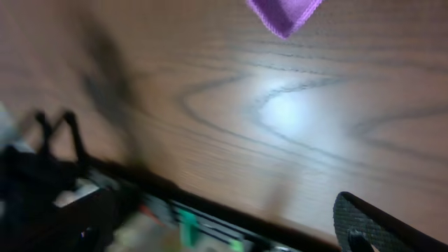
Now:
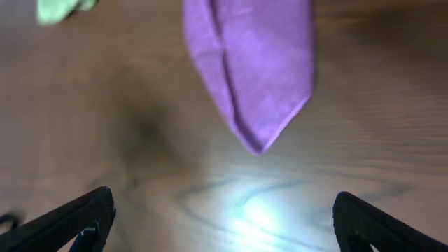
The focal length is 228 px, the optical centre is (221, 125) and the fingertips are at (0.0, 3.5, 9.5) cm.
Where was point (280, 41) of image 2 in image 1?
out of view
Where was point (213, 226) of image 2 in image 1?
[221, 130]
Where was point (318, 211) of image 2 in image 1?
[368, 120]
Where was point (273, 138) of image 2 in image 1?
[307, 11]
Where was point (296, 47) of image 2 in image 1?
out of view
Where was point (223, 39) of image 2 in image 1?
out of view
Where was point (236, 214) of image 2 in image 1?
[250, 119]
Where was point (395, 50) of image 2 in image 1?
out of view
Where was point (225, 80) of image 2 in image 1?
out of view
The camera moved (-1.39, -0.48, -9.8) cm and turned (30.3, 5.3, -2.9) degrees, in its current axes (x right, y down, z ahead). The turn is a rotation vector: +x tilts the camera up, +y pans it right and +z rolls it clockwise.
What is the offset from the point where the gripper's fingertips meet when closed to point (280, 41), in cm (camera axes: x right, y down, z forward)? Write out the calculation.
Match in image 1: out of view, so can't triangulate
Depth by eye ≈ 27.3 cm
Right of the camera = (x - centre x) × depth / focal length = (280 - 221) × 27.3 / 228 = 7.1 cm
Down from the camera = (y - centre y) × depth / focal length = (41 - 125) × 27.3 / 228 = -10.1 cm
From the fingertips = (right, down, depth) - fingertips = (7.1, -10.1, 27.3) - (0.0, 3.5, 9.5) = (7.1, -13.6, 17.8) cm
If I closed now, would that point be between the fingertips? no
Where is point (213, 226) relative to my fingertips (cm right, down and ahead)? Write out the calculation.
Match in image 1: (221, 130)
Lens distortion: small
With the camera's turn undone = (221, 130) rotated by (-30.3, -5.3, 2.9) degrees = (194, 265)
Shift in y = 265 - 226 = 39 px
Pixels from centre = 265 - 125 = 140 px
Depth = (focal length × move down - pixels from centre × move ahead) / shift = (228 × (-0.48) - 140 × (-9.8)) / 39 = (-109.44 - (-1372)) / 39 = 1262.56 / 39 = 32.4 cm
Right of the camera ≈ -1.2 cm
Down from the camera ≈ 14.5 cm
From the fingertips = (right, down, depth) - fingertips = (-1.2, 14.5, 32.4) - (0.0, 3.5, 9.5) = (-1.2, 11.0, 22.9) cm
If I closed now, would that point be between the fingertips? no
